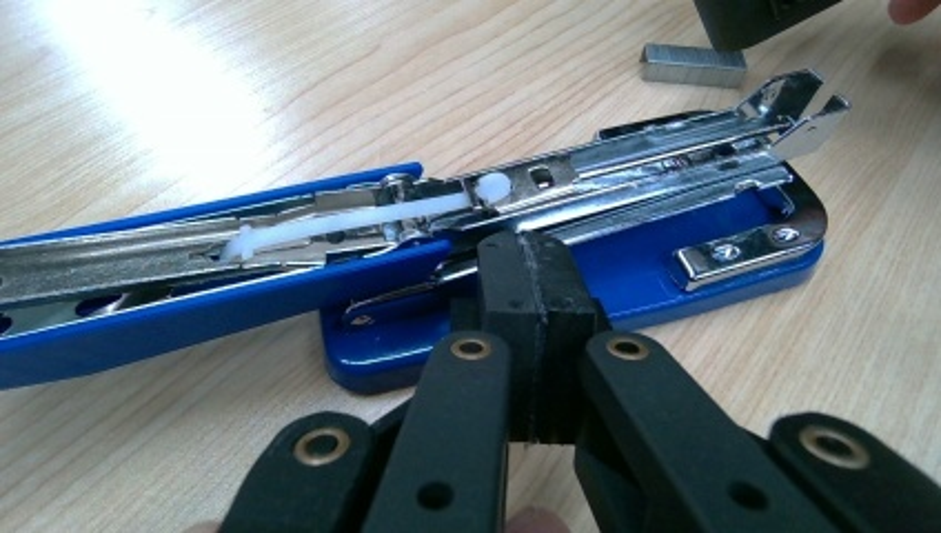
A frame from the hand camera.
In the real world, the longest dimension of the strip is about 3.7 cm.
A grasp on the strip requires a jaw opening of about 1.3 cm.
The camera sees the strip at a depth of 17.3 cm.
